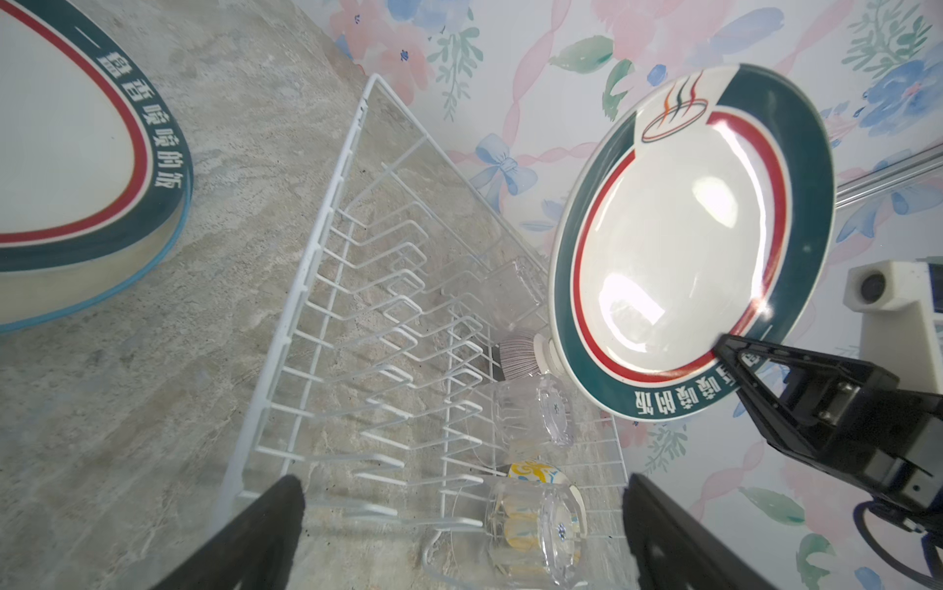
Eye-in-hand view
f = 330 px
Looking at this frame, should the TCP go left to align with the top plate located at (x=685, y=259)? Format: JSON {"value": false}
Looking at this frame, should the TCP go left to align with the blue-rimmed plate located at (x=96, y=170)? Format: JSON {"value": true}
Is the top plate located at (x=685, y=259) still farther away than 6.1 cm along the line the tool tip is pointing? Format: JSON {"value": true}
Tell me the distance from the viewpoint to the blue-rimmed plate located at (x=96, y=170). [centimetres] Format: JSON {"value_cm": 18.3}
